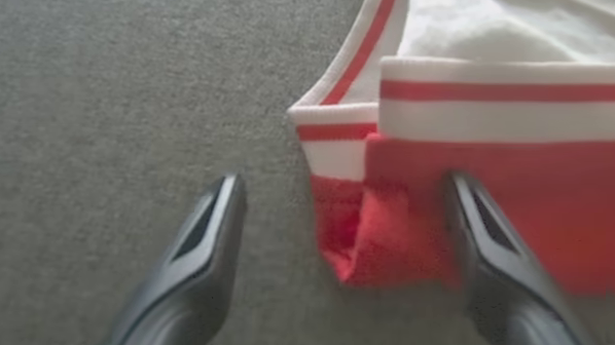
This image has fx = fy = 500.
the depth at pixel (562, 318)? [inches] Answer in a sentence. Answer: It's 2.7 in away.
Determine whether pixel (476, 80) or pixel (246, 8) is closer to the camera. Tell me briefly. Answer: Should be pixel (476, 80).
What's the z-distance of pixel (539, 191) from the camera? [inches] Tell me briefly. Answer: Close to 4.2 in.
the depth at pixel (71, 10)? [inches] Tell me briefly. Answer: 5.4 in or so.
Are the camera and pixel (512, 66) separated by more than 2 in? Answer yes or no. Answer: yes
